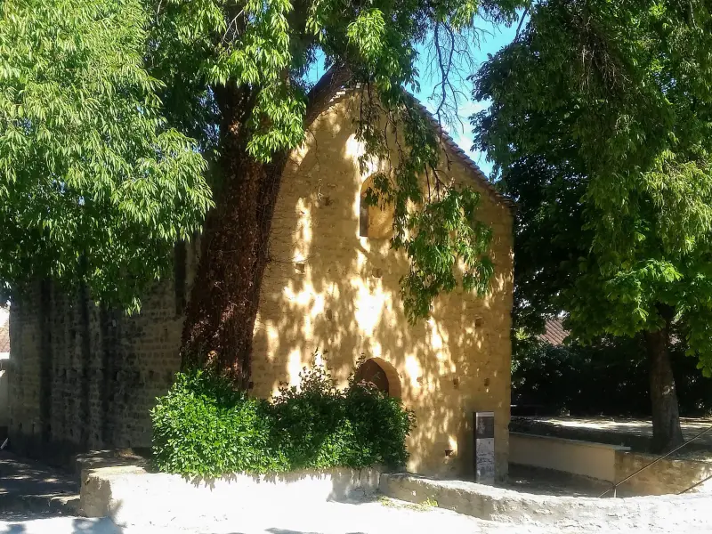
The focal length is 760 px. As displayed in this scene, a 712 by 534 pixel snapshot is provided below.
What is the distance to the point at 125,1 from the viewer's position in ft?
27.4

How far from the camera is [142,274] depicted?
9508 millimetres

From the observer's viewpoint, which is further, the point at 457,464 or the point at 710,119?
the point at 457,464

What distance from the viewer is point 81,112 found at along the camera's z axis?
7.29 metres

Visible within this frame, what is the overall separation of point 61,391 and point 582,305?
11.7m

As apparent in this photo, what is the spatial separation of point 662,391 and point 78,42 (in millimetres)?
11260

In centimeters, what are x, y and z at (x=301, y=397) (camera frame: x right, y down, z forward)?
(-77, 184, 1070)

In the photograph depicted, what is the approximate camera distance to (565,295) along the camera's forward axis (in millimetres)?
13281

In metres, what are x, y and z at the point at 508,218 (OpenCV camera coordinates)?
(2.95, -0.94, 14.64)

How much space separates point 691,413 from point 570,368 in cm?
374

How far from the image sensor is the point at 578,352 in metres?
23.8

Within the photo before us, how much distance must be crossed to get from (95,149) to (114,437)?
8.40 m

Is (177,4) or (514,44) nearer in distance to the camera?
(177,4)

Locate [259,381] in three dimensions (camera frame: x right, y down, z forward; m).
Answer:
(-1.48, 1.75, 11.63)

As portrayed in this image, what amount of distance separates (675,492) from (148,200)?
9.14m

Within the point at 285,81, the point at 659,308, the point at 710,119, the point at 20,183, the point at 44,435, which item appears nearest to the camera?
the point at 20,183

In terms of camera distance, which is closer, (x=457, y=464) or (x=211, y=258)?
(x=211, y=258)

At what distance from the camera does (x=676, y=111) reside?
1096cm

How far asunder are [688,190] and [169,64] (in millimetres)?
6677

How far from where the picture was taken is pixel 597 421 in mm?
21406

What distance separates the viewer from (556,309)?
14.4m

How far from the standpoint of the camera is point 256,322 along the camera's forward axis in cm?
1163

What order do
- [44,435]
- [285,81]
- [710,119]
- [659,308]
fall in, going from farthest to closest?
[44,435], [659,308], [710,119], [285,81]
